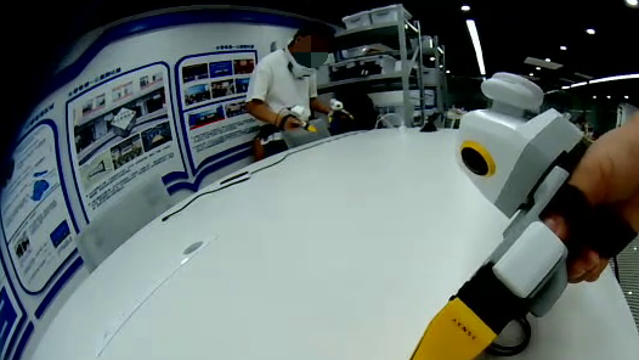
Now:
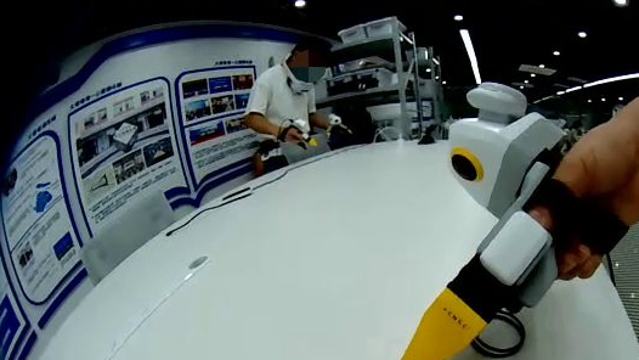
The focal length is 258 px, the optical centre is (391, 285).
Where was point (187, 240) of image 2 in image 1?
[183, 225]
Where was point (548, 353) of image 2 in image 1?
[553, 354]
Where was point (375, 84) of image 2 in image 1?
[379, 71]
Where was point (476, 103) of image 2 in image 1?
[491, 95]
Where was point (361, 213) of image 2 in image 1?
[362, 200]
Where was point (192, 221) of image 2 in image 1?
[189, 206]
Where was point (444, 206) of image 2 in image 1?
[447, 195]
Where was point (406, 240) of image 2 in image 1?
[408, 229]
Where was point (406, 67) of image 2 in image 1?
[410, 55]
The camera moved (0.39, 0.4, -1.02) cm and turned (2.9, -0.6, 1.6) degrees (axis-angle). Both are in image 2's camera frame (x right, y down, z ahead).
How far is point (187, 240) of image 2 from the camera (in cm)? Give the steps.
Same point in image 1: (183, 225)
Lens distortion: too large to triangulate
Depth ≈ 48.1 cm
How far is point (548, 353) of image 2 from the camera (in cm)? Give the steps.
Same point in image 1: (553, 354)
Lens distortion: too large to triangulate
Depth ≈ 16.3 cm
